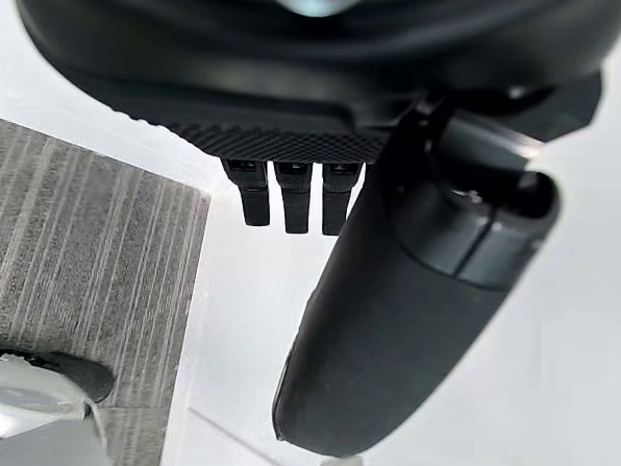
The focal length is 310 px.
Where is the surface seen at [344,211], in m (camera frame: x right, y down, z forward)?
(0.017, -0.010, 0.151)

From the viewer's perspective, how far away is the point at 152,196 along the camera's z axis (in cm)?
62.9

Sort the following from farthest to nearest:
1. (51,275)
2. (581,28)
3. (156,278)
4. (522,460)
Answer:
(156,278) → (51,275) → (522,460) → (581,28)

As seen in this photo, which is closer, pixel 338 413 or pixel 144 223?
pixel 338 413

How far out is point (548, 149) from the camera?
6.67 inches

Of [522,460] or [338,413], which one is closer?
[338,413]

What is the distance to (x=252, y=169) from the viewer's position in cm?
12.2

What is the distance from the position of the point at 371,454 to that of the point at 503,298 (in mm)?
205

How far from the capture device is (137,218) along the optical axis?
1.986 feet

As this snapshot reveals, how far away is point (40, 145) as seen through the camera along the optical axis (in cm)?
54.7

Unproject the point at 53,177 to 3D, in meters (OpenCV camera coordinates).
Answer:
(-0.431, -0.092, 0.548)

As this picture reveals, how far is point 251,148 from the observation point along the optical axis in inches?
3.28

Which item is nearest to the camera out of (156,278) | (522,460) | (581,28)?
(581,28)

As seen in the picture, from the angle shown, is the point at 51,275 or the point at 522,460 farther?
the point at 51,275

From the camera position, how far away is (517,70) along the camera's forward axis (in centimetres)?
4.5

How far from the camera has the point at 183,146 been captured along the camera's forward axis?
0.552m

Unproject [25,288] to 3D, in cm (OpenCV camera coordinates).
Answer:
(-44.2, 8.7, 49.5)

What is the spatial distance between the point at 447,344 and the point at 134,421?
2.151 feet

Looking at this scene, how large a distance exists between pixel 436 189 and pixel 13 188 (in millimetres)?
684

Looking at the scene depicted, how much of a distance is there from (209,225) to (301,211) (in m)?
0.520

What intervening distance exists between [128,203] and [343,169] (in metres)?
0.602

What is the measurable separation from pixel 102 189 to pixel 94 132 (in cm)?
9.8

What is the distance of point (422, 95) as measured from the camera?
0.049m
